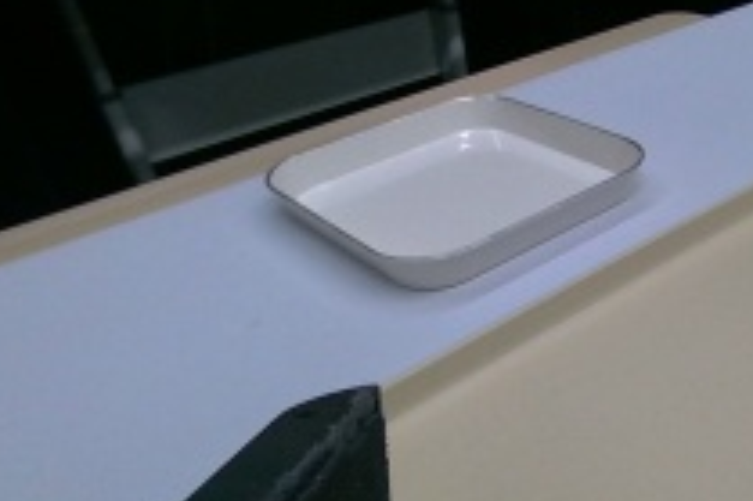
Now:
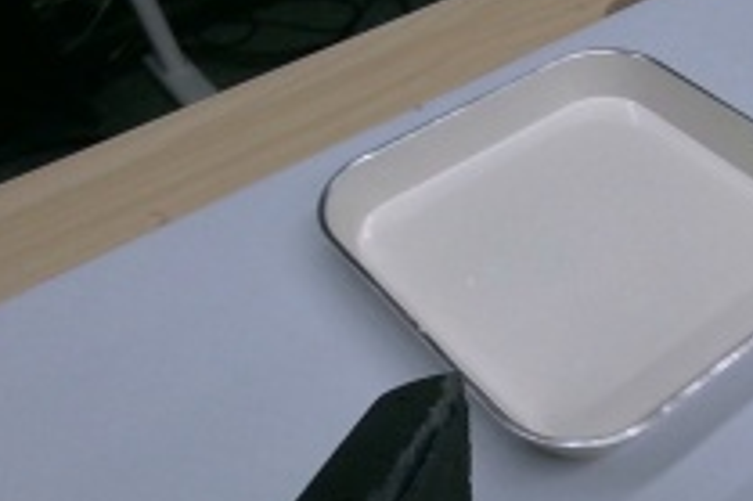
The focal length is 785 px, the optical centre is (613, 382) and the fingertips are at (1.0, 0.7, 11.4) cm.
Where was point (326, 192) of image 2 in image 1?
[271, 171]
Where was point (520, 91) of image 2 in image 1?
[413, 123]
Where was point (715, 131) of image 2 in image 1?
[545, 133]
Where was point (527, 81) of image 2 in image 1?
[418, 116]
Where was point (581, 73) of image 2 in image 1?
[458, 114]
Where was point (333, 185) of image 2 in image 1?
[275, 169]
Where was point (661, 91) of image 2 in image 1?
[512, 118]
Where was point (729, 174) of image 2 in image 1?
[555, 156]
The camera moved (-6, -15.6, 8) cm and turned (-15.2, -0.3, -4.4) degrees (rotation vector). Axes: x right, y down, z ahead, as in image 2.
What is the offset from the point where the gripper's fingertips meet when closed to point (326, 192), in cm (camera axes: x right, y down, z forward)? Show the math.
In image 1: (271, 171)
Lens distortion: small
Without the rotation = (271, 171) rotated by (15.2, 0.3, 4.4) degrees = (262, -105)
Shift in y = -105 - 192 = -297 px
Pixels from centre = -105 - 382 = -487 px
Depth = (focal length × move down - pixels from centre × move ahead) / shift = (785 × (-15.6) - (-487) × 8) / (-297) = (-12246 - (-3896)) / (-297) = -8350 / (-297) = 28.1 cm
Right of the camera = (x - centre x) × depth / focal length = (326 - 613) × 28.1 / 785 = -10.3 cm
Down from the camera = (y - centre y) × depth / focal length = (192 - 382) × 28.1 / 785 = -6.8 cm
Offset = (right, down, depth) - fingertips = (-10.3, -6.8, 28.1) - (1.0, 0.7, 11.4) = (-11.3, -7.5, 16.7) cm
Between the fingers? no
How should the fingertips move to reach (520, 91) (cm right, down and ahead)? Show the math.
In image 1: (413, 123)
Lens distortion: small
Without the rotation = (413, 123) rotated by (15.2, 0.3, 4.4) degrees = (422, -154)
Shift in y = -154 - 91 = -245 px
Pixels from centre = -154 - 382 = -536 px
Depth = (focal length × move down - pixels from centre × move ahead) / shift = (785 × (-15.6) - (-536) × 8) / (-245) = (-12246 - (-4288)) / (-245) = -7958 / (-245) = 32.5 cm
Right of the camera = (x - centre x) × depth / focal length = (520 - 613) × 32.5 / 785 = -3.9 cm
Down from the camera = (y - centre y) × depth / focal length = (91 - 382) × 32.5 / 785 = -12.0 cm
Offset = (right, down, depth) - fingertips = (-3.9, -12.0, 32.5) - (1.0, 0.7, 11.4) = (-4.9, -12.7, 21.1) cm
Between the fingers? no
